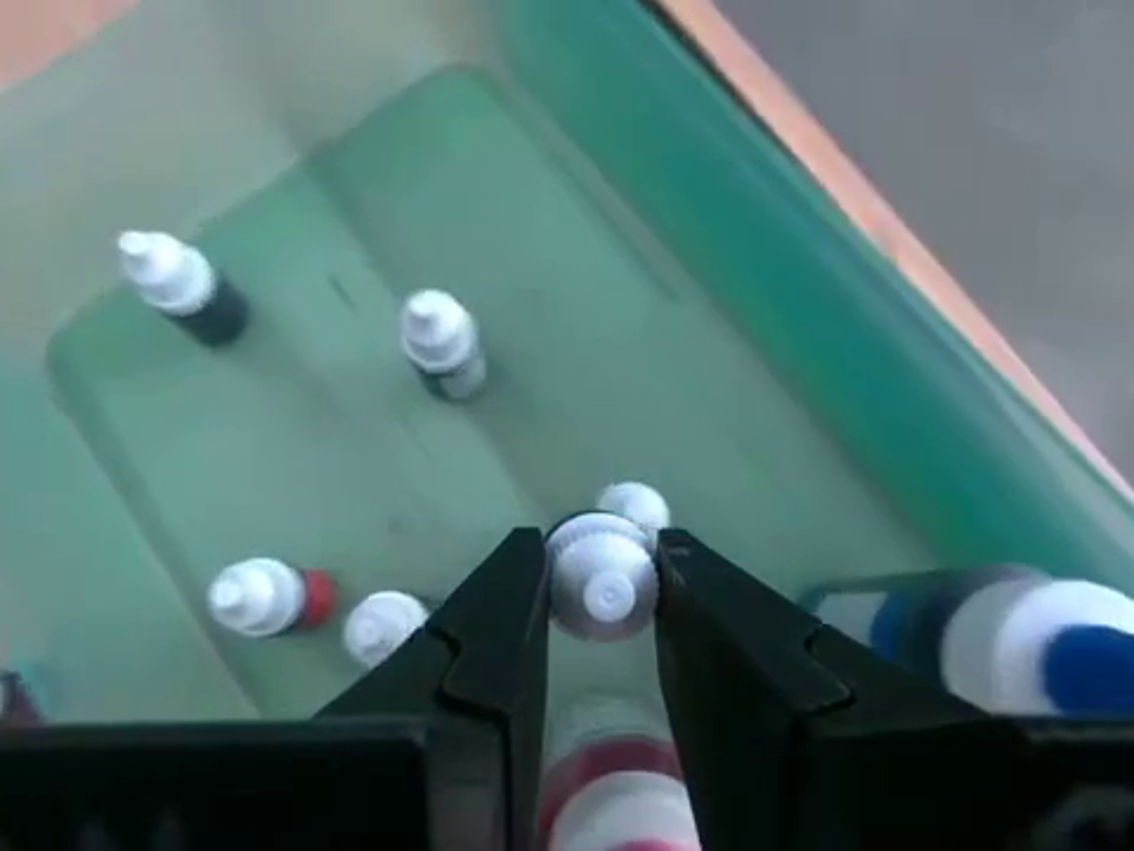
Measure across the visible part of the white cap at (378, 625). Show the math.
Actual span ≈ 1.9 cm
Edge pixels: (350, 655), (408, 596)
Apparent span = √((408 - 350)² + (655 - 596)²) = 83 px
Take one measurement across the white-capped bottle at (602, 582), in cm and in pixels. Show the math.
Actual span ≈ 1.8 cm
Edge pixels: (597, 511), (606, 638)
Apparent span = √((606 - 597)² + (638 - 511)²) = 127 px
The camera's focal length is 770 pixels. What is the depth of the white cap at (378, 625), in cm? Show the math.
Depth = focal length × actual span / apparent span = 770 × 1.9 / 83 = 17.6 cm
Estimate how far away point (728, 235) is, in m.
0.226
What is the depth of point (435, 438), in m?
0.217
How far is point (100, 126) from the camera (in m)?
0.245
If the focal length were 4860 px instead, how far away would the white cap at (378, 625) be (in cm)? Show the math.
Depth = focal length × actual span / apparent span = 4860 × 1.9 / 83 = 111.3 cm
